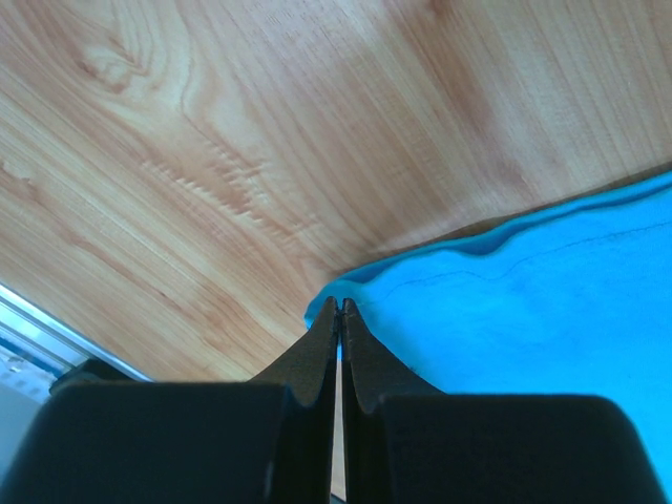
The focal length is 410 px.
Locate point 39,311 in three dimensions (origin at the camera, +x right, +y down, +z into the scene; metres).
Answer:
(-0.177, 0.033, 0.235)

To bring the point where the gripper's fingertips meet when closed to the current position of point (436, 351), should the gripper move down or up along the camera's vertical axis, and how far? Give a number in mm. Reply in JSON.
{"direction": "down", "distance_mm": 23}

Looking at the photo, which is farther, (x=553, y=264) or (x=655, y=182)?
(x=553, y=264)

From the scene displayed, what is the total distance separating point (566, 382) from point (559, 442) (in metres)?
0.179

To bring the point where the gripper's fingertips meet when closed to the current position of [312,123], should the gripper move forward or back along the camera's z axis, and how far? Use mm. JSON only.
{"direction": "back", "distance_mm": 23}

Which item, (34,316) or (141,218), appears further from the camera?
(34,316)

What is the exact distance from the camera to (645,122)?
0.353 feet

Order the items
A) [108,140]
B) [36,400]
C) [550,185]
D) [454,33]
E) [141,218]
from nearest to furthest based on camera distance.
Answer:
[454,33]
[550,185]
[108,140]
[141,218]
[36,400]

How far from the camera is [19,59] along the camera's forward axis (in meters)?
0.132

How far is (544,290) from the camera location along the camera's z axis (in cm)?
14.8

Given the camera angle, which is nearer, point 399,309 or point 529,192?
point 529,192

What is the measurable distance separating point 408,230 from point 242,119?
6.7 centimetres

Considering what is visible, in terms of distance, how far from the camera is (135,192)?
0.160m

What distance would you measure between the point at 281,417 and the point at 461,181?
11.2cm

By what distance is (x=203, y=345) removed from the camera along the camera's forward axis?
0.225 m

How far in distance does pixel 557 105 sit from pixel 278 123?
0.263 feet

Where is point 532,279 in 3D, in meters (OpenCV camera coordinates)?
(0.068, 0.009, 0.146)

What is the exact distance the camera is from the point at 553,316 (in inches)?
6.14

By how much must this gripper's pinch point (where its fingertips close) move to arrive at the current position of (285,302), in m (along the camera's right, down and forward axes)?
(-0.025, 0.001, 0.037)

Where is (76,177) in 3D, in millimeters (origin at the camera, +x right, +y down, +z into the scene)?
(-106, -31, 161)

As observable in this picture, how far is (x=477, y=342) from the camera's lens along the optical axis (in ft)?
0.577

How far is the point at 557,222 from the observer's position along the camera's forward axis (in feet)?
0.423

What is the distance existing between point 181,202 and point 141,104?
0.038 metres

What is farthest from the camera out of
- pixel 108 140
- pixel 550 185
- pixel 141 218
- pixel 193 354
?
pixel 193 354

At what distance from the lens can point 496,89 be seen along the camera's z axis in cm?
11.0

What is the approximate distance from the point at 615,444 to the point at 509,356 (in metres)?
0.159

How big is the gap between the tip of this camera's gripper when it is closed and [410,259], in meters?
0.032
